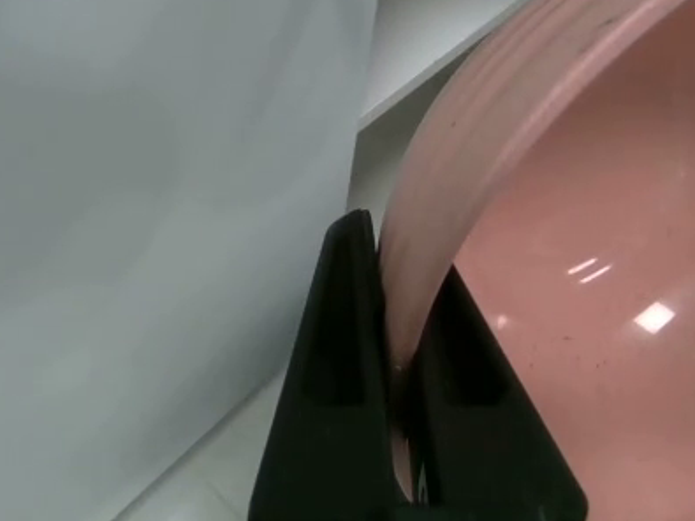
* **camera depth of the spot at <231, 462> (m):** 0.66
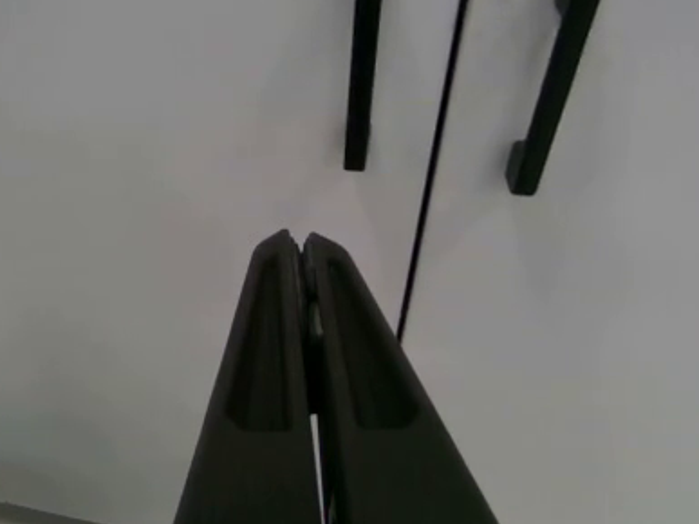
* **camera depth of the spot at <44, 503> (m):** 0.60
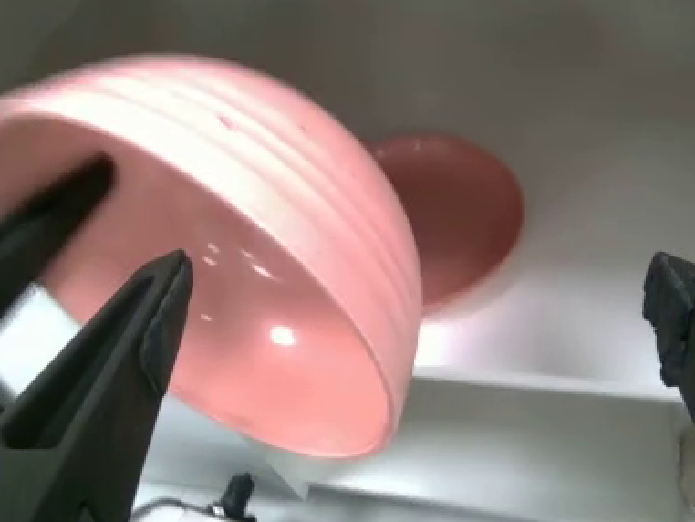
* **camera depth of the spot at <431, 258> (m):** 0.39
